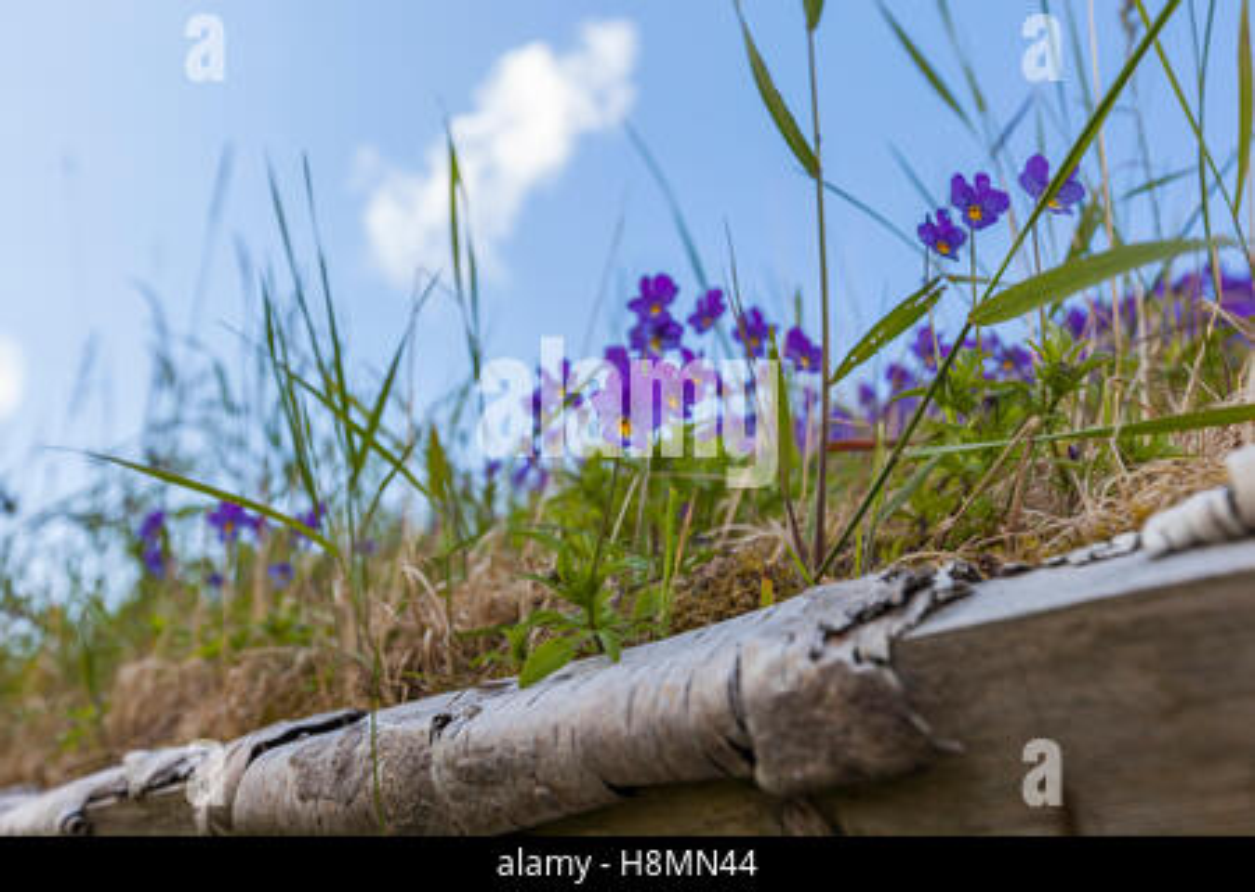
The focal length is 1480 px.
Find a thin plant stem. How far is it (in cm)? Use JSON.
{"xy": [824, 305], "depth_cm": 47.7}
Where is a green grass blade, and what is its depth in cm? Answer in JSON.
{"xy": [218, 497], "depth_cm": 50.7}
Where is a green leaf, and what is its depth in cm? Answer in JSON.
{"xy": [1075, 277], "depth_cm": 42.5}
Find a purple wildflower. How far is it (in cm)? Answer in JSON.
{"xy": [614, 411], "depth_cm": 56.0}
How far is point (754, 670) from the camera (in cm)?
39.2
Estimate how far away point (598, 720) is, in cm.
42.6
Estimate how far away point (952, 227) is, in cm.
53.8
